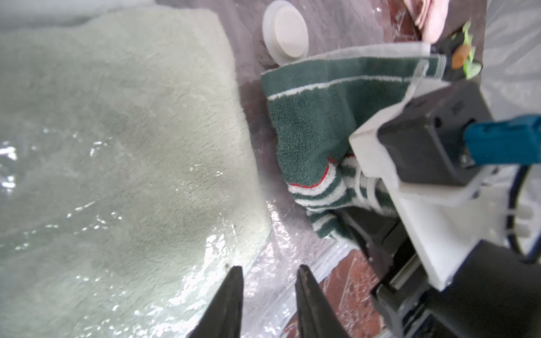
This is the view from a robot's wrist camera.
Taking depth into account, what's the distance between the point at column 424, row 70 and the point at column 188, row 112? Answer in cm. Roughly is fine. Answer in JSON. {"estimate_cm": 16}
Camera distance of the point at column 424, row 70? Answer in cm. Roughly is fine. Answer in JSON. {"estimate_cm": 13}
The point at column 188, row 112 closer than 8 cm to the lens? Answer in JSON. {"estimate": false}
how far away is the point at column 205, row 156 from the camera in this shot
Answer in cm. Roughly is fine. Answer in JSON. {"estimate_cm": 12}
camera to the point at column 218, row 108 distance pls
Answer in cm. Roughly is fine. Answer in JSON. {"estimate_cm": 12}
